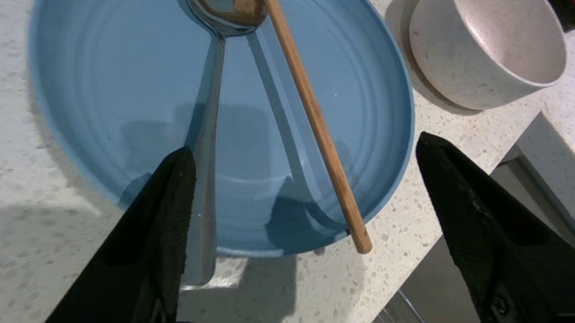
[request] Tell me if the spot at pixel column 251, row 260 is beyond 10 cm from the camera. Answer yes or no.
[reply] Yes.
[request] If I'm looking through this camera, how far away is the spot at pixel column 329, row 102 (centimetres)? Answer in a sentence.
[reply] In camera coordinates, the spot at pixel column 329, row 102 has a depth of 21.8 cm.
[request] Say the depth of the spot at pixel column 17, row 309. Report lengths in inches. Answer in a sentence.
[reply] From where the picture was taken, the spot at pixel column 17, row 309 is about 5.2 in away.
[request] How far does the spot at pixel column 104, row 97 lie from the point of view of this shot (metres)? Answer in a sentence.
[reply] From the viewpoint of this photo, the spot at pixel column 104, row 97 is 0.167 m away.
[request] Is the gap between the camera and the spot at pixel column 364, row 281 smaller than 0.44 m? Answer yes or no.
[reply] Yes.
